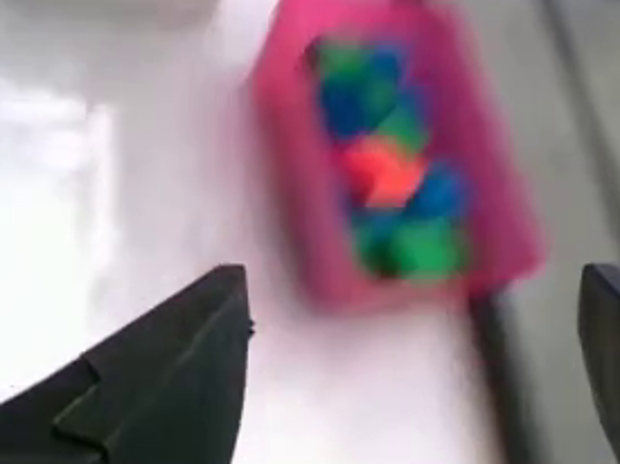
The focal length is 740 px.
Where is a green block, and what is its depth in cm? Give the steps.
Position in the image: (424, 244)
Edges: (427, 221), (427, 278)
Span in pixels = 278 - 221 = 57 px
True span ~ 3.1 cm
Distance = focal length * true span / span in pixels = 740 * 3.1 / 57 = 40.2 cm
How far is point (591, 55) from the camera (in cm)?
217.2
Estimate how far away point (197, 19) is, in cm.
45.8
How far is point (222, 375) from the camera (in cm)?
8.8
